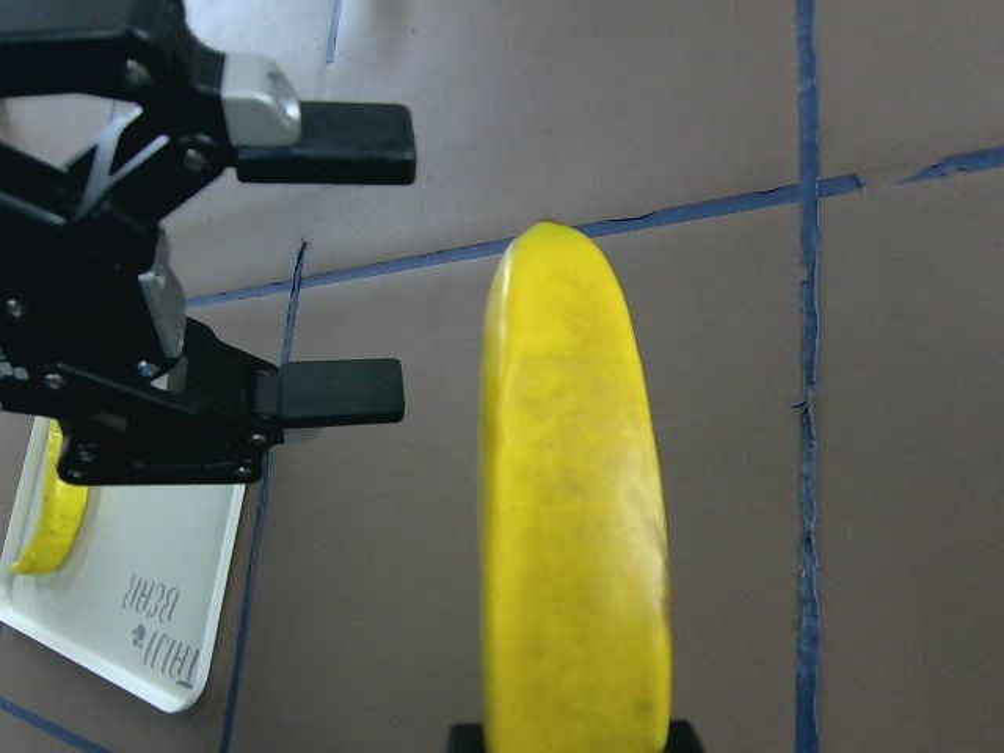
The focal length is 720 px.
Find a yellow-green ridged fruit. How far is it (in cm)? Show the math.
Position in the image: (576, 642)
Opposite edges: (480, 490), (660, 486)
Size in pixels = sqrt((660 - 480)^2 + (490 - 486)^2) = 180 px
Real size ≈ 3.0 cm
Depth = focal length * real size / size in pixels = 720 * 3.0 / 180 = 12.0 cm
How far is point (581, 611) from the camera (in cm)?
11.2
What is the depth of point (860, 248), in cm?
35.0
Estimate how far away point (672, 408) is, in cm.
38.7
